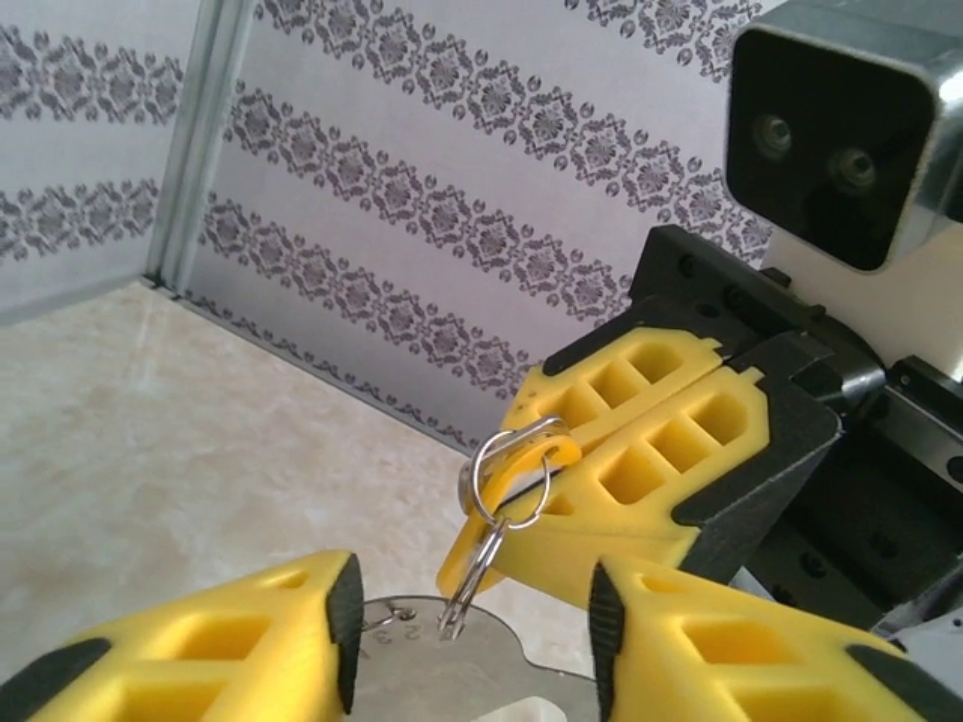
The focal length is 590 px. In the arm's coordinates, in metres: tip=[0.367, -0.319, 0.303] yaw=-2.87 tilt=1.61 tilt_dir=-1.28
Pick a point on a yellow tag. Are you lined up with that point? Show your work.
Yellow tag: at (560, 450)
Where the gripper would land if it went straight down: below the picture
Gap right in the picture ≈ 0.012 m
Gap up in the picture ≈ 0.027 m
Picture right, in the arm's axes = (cos(yaw), sin(yaw)) = (cos(-2.87), sin(-2.87)) = (-0.963, -0.268)
Picture up, in the arm's axes = (-sin(yaw), cos(yaw)) = (0.268, -0.963)
Move = gap right * picture right + gap up * picture up = 0.012 * (-0.963, -0.268) + 0.027 * (0.268, -0.963) = (-0.004, -0.029) m
New position = tip + move = (0.367, -0.319) + (-0.004, -0.029) = (0.363, -0.348) m
Distance to move = sqrt((-0.004)^2 + (-0.029)^2) = 0.029 m
Lined up (within 0.02 m)? 0.029 >= 0.02, so no
